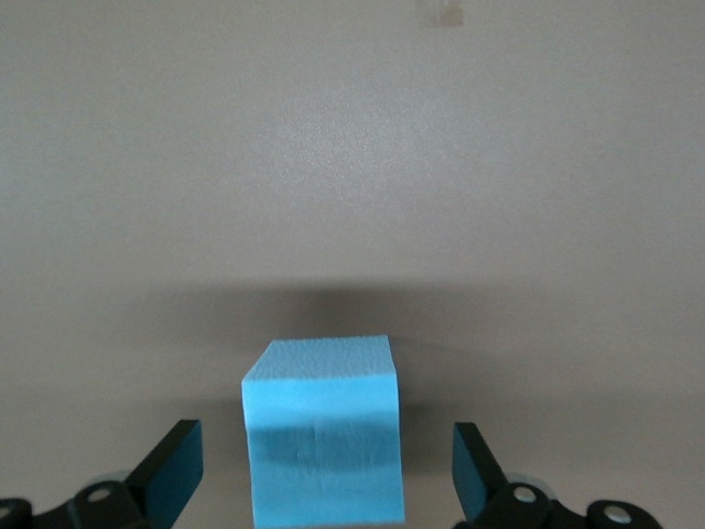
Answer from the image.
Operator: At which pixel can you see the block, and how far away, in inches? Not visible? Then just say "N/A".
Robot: 322,430, 5.7 in
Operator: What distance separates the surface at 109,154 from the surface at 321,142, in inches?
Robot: 3.9
